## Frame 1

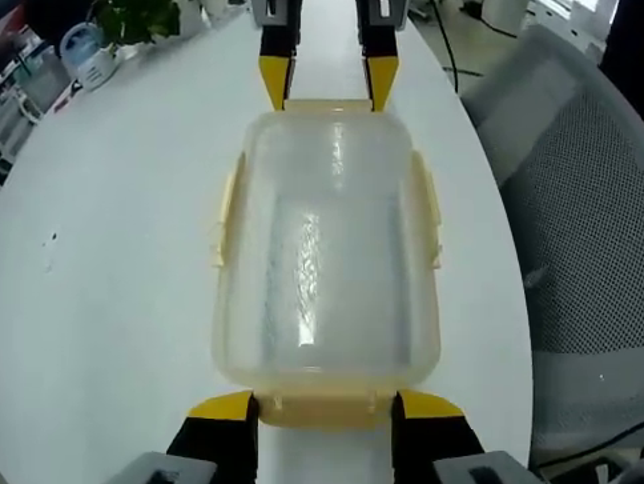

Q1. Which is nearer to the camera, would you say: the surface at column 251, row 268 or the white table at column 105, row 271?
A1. It looks like the surface at column 251, row 268 is nearer.

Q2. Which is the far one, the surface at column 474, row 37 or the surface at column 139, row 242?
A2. The surface at column 474, row 37 sits farther back.

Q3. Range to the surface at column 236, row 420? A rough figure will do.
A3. 3 inches from the camera.

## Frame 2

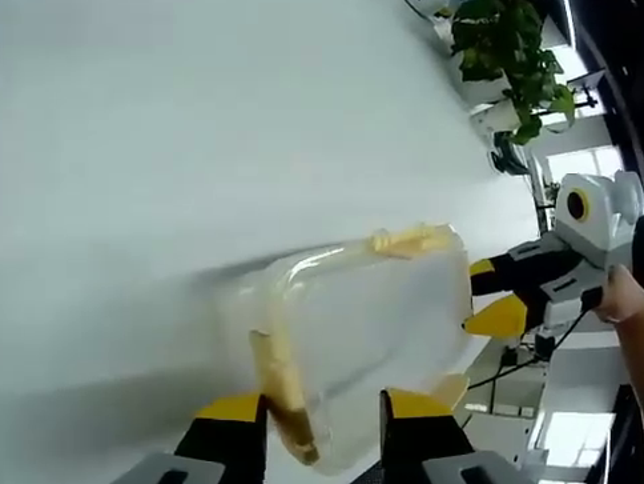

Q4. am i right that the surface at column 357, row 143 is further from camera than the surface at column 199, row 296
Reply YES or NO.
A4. YES.

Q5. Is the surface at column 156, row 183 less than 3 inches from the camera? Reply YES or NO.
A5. NO.

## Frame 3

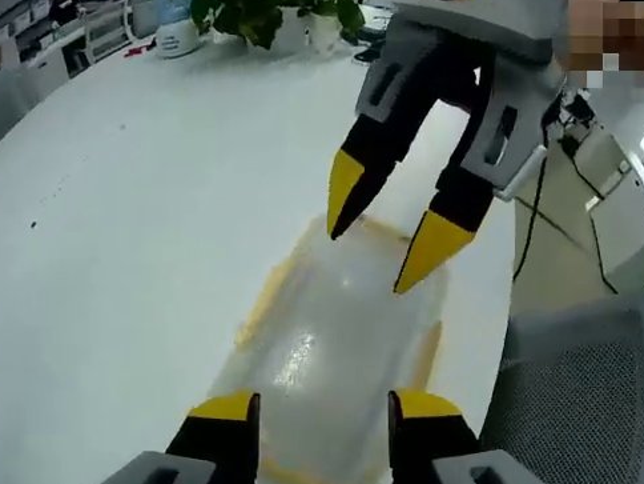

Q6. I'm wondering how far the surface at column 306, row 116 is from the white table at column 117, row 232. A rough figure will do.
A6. That's roughly 12 inches.

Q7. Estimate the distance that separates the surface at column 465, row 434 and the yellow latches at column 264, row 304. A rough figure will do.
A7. Roughly 8 inches.

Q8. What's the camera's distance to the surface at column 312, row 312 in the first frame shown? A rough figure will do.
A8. Close to 7 inches.

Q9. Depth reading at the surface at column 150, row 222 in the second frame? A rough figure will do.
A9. Looks like 5 inches.

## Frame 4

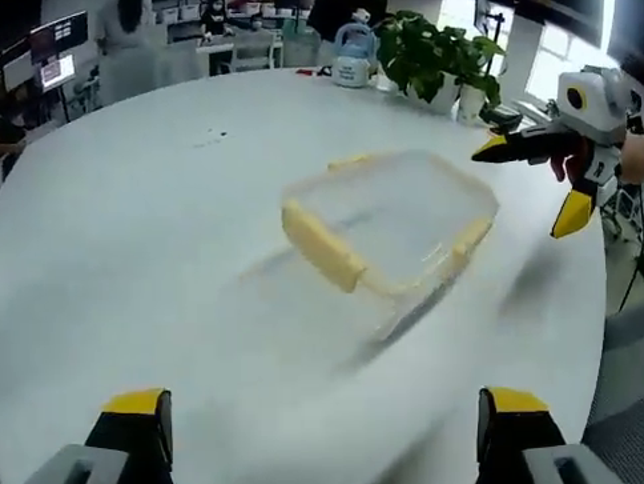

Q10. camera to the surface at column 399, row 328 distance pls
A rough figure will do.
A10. Around 8 inches.

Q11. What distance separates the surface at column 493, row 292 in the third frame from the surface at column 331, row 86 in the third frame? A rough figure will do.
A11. About 17 inches.

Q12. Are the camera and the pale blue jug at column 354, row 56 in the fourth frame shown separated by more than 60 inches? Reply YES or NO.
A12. NO.

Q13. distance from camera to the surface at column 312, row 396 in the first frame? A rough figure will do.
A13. That's 4 inches.

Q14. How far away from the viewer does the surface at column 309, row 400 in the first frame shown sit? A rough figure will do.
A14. I'd estimate 4 inches.

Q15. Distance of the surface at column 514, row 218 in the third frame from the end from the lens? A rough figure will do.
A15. 26 inches, roughly.

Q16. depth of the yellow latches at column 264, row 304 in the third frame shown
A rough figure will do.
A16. Roughly 9 inches from the viewpoint.

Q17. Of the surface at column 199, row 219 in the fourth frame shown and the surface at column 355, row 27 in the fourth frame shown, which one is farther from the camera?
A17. It would be the surface at column 355, row 27 in the fourth frame shown.

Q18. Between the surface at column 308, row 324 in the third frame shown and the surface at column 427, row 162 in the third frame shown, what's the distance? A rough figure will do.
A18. About 11 inches, straight-line.

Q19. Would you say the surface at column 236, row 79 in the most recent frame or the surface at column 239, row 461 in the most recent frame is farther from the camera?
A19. The surface at column 236, row 79 in the most recent frame is the more distant one.

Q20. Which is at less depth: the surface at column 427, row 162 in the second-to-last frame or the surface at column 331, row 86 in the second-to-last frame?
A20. The surface at column 427, row 162 in the second-to-last frame, I think.

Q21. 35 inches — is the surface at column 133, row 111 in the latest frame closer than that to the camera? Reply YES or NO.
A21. YES.

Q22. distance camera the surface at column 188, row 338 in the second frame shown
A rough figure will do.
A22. Maybe 5 inches.

